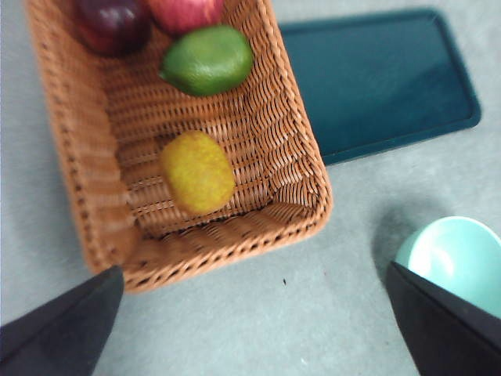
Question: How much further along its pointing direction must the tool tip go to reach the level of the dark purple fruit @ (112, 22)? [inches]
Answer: The dark purple fruit @ (112, 22): 8.2 inches.

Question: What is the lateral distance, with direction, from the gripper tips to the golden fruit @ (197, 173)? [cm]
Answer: Just about 4.7 centimeters to the left.

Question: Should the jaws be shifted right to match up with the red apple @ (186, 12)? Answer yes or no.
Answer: No.

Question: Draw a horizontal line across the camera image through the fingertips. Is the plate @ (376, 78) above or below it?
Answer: The plate @ (376, 78) appears above the fingertips in the camera image.

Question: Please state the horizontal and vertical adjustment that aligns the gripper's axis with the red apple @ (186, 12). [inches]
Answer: The sideways and vertical offset from the gripper's axis to the red apple @ (186, 12) is 2.3 inches to the left and 4.1 inches up.

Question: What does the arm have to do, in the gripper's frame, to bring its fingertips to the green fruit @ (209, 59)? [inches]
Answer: Go 1.6 inches to the left, 2.7 inches up and 8.5 inches forward.

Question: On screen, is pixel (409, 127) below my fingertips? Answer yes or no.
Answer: No.

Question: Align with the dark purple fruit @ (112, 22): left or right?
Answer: Left for the dark purple fruit @ (112, 22).

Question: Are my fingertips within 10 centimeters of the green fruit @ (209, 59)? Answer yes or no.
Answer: No.

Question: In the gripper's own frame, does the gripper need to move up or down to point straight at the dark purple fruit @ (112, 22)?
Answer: It's up.

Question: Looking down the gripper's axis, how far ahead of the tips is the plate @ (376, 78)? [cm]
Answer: Roughly 32.6 centimeters ahead of the tips.

